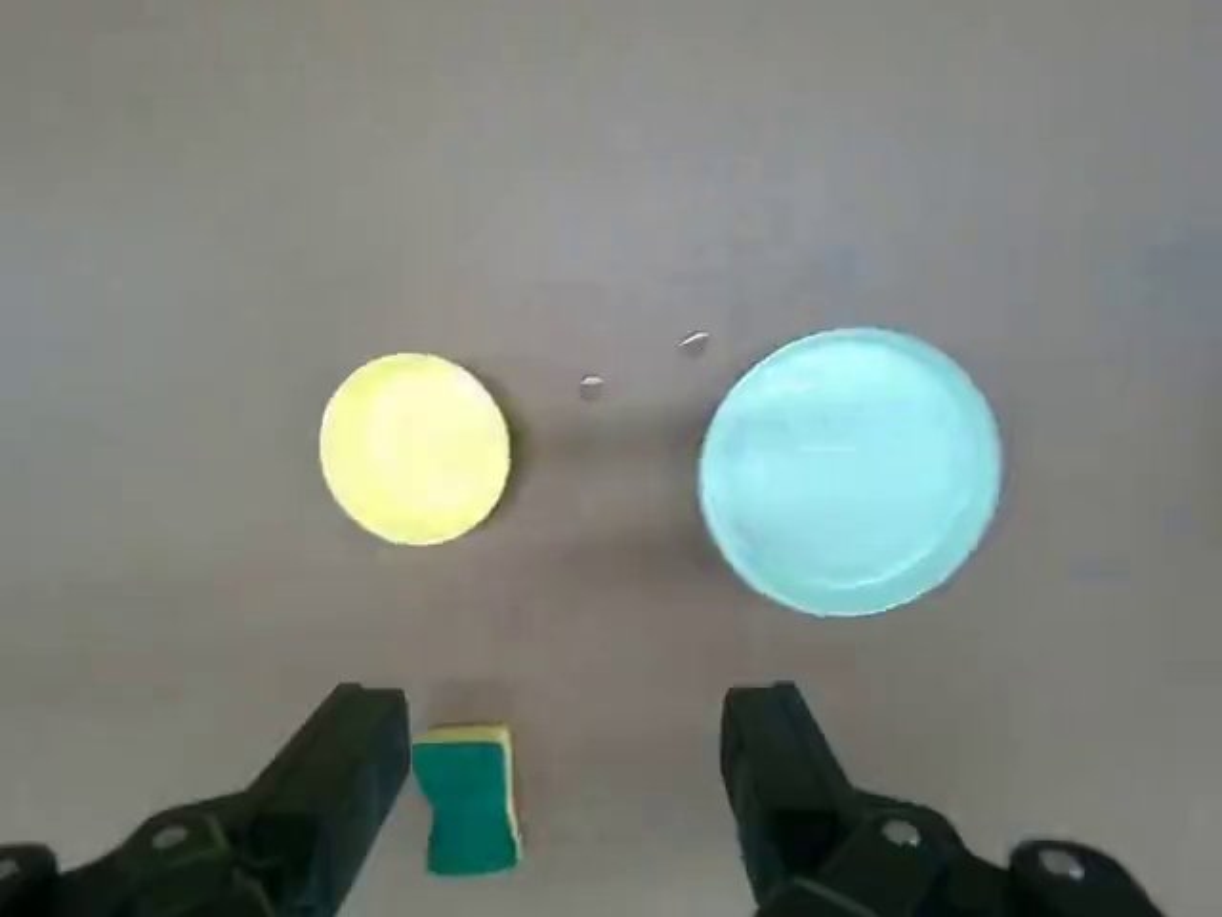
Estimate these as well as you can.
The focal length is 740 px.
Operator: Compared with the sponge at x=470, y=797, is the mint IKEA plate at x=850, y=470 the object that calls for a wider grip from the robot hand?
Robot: yes
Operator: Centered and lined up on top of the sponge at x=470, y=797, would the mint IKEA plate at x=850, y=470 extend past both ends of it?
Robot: yes
